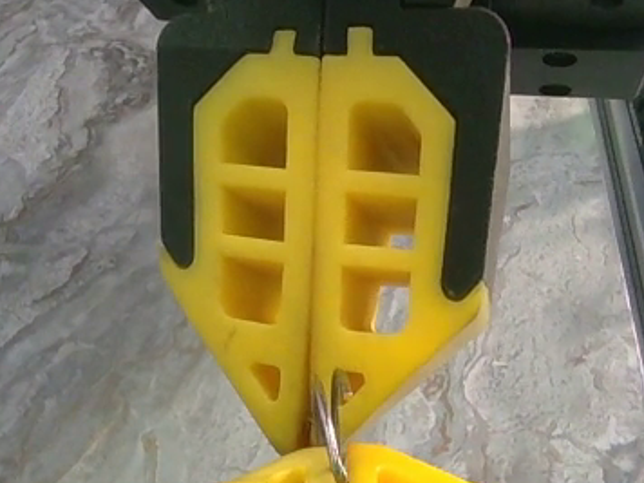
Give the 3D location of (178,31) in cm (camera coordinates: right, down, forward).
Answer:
(-2.2, -3.2, 10.8)

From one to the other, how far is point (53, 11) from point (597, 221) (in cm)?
46.9

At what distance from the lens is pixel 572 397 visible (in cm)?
28.9

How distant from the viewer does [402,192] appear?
0.101 meters

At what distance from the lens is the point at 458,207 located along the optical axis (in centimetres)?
9.9

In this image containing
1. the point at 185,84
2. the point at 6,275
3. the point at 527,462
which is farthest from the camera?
the point at 6,275

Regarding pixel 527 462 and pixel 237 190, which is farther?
pixel 527 462

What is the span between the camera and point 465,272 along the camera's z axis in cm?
10.0

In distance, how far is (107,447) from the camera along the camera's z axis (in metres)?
0.290

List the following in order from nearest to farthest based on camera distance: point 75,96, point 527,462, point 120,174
point 527,462 < point 120,174 < point 75,96

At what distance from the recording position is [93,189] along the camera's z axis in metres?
0.412

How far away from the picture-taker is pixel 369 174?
0.333 feet

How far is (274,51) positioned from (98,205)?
12.59 inches

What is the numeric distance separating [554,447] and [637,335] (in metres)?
0.071

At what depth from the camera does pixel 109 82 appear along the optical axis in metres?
0.497

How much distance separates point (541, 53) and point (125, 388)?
23.9 centimetres

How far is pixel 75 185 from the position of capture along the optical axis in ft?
1.367

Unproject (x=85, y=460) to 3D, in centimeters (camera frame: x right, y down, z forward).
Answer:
(-9.5, 8.8, 28.7)

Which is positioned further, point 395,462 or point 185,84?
point 185,84

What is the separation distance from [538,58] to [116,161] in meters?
0.338

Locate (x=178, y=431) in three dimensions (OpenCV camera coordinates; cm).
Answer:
(-5.9, 7.8, 29.3)

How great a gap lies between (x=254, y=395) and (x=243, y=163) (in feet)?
0.120

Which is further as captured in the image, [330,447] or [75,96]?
[75,96]
